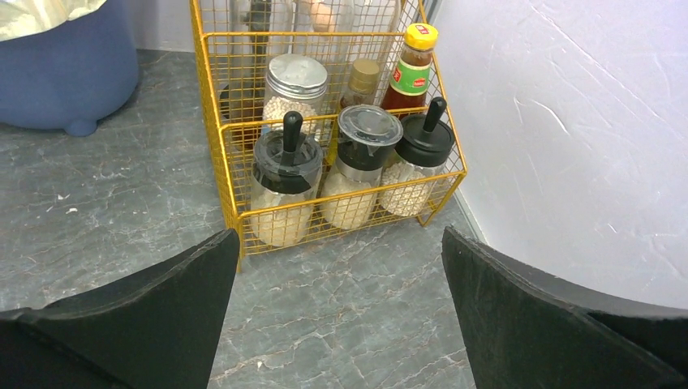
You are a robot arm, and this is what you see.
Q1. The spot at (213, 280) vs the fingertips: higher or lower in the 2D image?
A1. Lower

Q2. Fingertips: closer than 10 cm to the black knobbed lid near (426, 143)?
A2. No

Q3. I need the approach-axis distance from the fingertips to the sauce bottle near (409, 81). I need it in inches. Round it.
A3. Approximately 10 in

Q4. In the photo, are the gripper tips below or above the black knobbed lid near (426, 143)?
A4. Below

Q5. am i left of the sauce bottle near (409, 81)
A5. Yes

